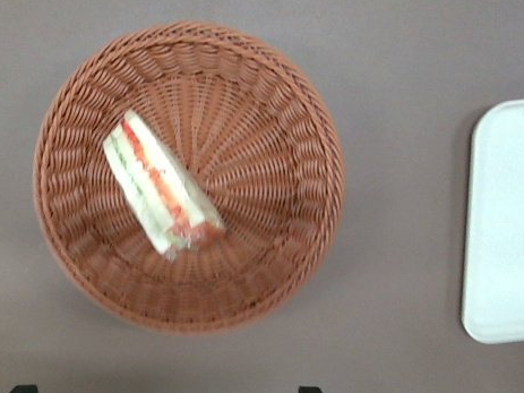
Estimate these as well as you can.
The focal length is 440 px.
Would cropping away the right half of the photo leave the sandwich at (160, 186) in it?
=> yes
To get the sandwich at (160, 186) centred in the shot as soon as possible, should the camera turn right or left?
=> left
